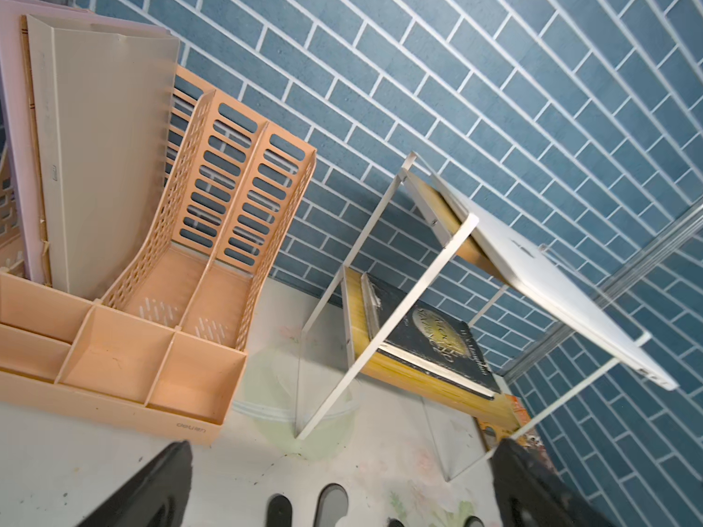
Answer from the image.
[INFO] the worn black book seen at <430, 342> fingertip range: 36.5 centimetres
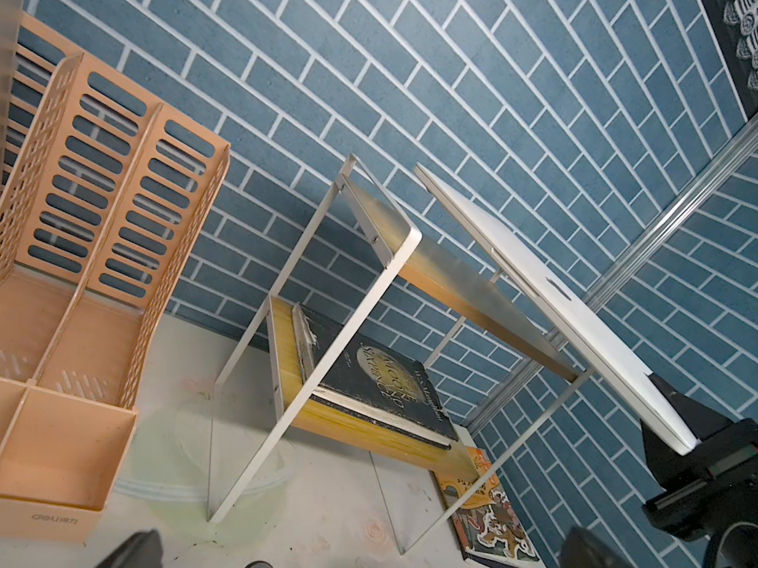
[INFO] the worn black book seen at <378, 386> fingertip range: 38.0 centimetres
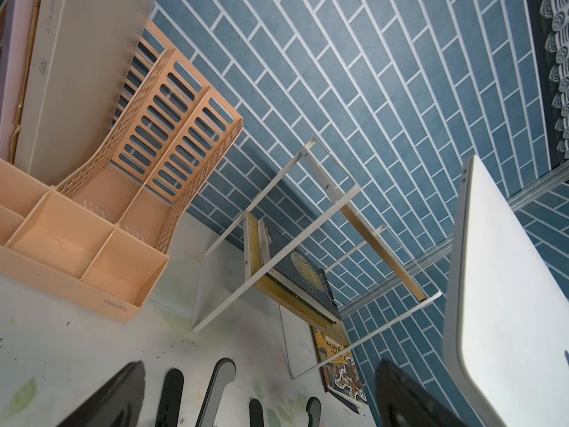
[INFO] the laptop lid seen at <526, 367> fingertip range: 15.7 centimetres
